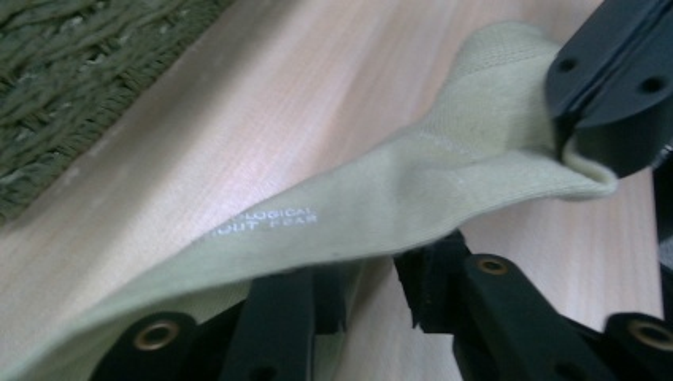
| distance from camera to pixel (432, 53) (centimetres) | 16.1 |
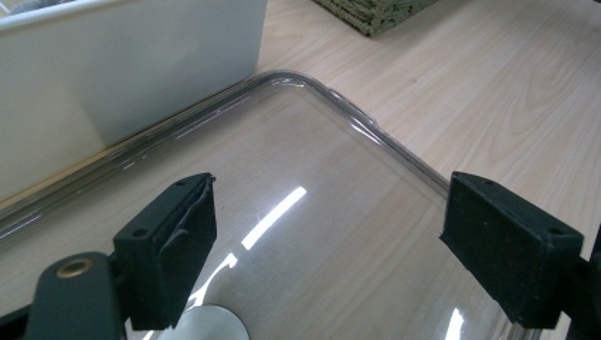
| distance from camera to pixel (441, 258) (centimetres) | 15.7 |
